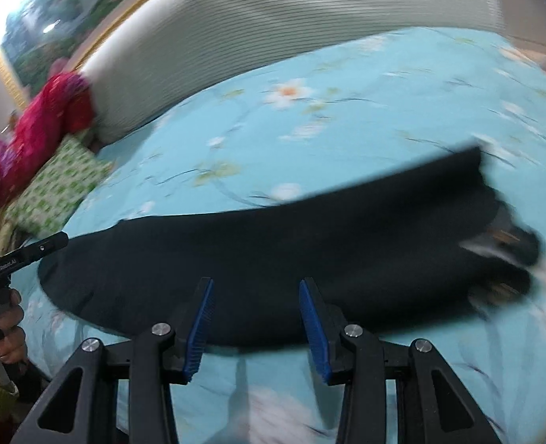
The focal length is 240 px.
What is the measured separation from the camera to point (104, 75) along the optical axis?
55.0 centimetres

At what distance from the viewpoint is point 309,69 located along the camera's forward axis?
0.45 metres

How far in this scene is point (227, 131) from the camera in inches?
17.05

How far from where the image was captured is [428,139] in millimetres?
204

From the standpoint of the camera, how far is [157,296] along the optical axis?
0.669ft

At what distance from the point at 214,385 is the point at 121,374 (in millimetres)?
109

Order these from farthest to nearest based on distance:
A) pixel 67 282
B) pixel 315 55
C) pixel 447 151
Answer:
pixel 315 55
pixel 67 282
pixel 447 151

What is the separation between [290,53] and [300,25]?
84 mm

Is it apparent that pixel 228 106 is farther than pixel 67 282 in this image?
Yes

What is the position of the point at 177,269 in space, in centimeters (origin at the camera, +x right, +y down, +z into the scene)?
(-8.9, 4.4, 21.4)

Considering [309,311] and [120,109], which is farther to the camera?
[120,109]

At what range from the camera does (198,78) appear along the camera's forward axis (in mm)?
576

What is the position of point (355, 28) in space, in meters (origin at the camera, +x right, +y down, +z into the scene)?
(0.215, -0.475, 0.441)

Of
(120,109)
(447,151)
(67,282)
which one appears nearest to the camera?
(447,151)

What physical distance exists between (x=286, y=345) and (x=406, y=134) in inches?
9.15

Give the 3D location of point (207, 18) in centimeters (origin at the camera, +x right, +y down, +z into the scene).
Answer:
(-15.3, -51.4, 44.2)

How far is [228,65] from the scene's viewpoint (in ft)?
1.78

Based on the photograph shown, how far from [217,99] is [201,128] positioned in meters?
0.10

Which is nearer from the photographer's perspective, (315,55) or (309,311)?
(309,311)

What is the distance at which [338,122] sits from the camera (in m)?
0.31

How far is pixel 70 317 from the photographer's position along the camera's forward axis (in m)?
0.25

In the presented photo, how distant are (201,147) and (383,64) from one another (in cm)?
38.9

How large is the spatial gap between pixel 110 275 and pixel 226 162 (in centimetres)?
23.3
